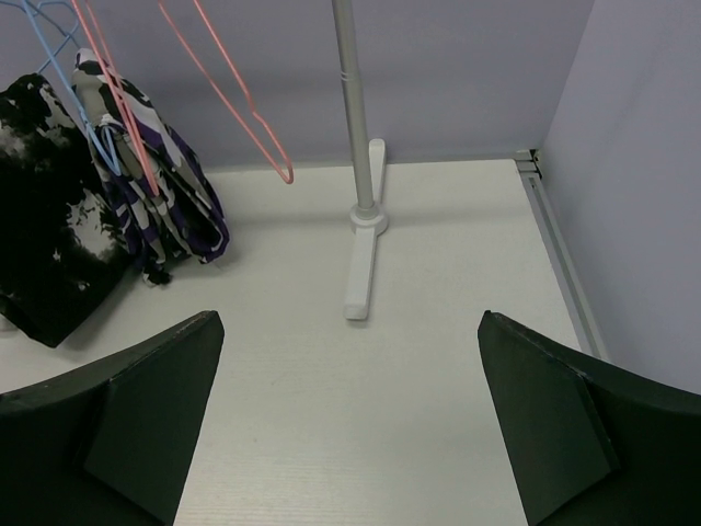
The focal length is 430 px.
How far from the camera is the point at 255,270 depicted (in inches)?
25.56

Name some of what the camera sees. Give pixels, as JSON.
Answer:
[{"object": "blue hanger", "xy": [62, 75]}]

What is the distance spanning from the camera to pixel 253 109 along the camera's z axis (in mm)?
722

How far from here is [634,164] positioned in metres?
0.52

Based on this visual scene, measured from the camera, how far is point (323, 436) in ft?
1.62

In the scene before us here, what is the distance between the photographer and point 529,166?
0.76m

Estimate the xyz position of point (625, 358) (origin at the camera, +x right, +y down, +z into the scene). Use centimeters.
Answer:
(35.3, 12.3, 54.0)

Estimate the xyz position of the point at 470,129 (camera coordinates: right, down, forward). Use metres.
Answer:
(0.218, -0.231, 0.758)

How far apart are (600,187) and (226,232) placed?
52.7cm

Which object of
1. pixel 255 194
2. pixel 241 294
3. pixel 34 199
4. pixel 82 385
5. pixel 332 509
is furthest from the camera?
pixel 255 194

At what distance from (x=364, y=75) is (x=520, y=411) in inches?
26.14

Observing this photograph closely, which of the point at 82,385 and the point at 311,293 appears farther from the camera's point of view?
the point at 311,293

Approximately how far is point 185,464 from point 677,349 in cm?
52.1

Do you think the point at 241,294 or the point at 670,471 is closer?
the point at 670,471

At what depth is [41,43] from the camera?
64.9cm

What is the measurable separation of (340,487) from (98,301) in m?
0.40

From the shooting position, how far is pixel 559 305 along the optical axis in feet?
1.90

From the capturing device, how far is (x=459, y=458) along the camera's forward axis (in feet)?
1.54
